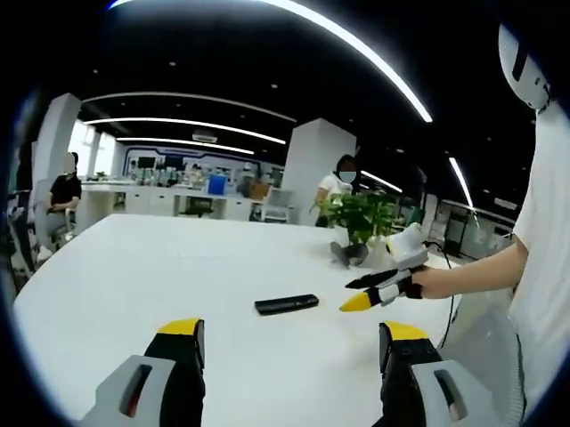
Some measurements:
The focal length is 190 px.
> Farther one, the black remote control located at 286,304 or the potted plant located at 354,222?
potted plant
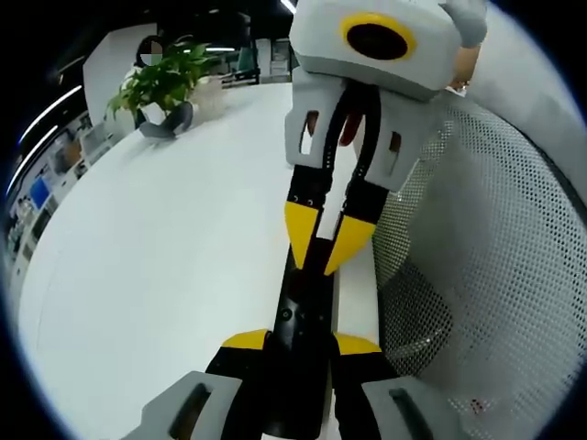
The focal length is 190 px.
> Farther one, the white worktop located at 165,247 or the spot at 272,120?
spot at 272,120
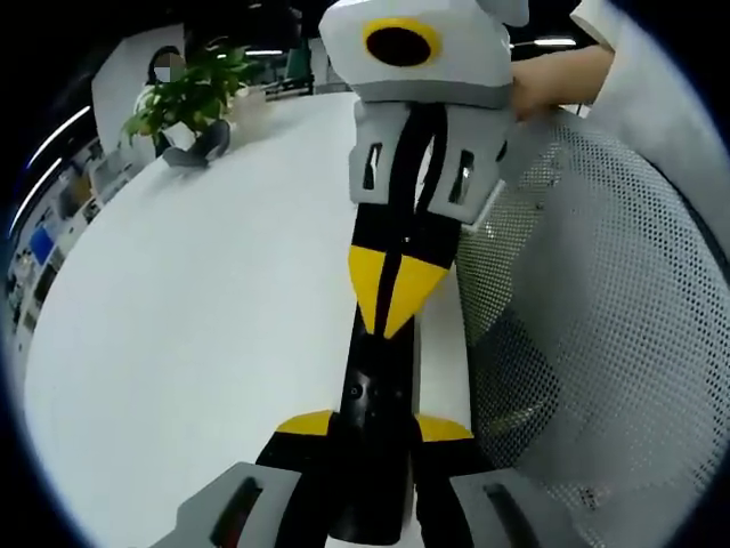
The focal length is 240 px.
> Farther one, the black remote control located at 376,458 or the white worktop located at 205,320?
white worktop
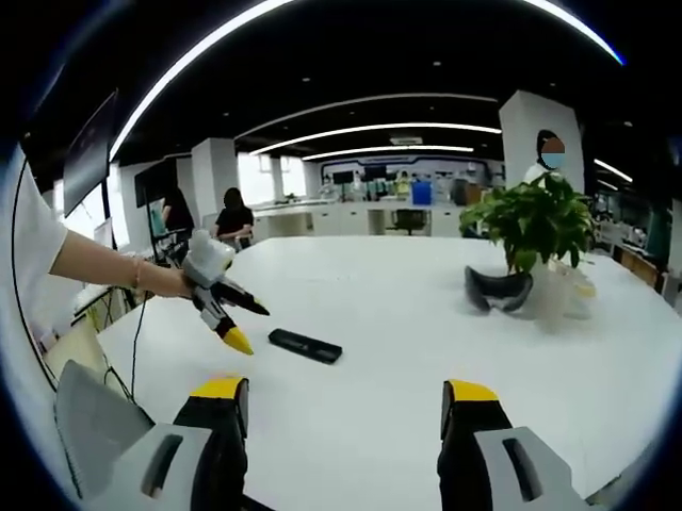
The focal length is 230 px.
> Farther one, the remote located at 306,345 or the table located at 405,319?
table
